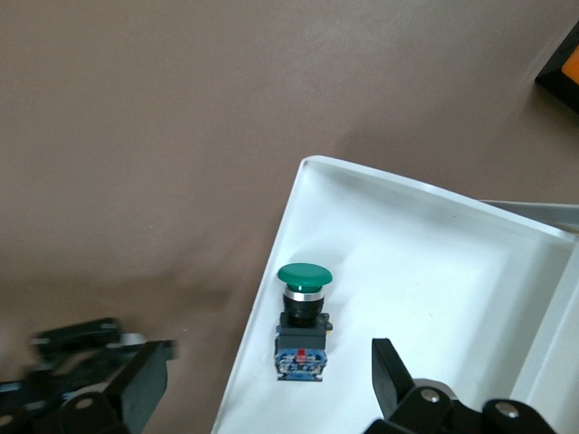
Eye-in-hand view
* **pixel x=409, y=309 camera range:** 26.7 cm
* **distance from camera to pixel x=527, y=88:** 33.5 cm
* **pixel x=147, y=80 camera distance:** 32.4 cm
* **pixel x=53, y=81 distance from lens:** 32.1 cm
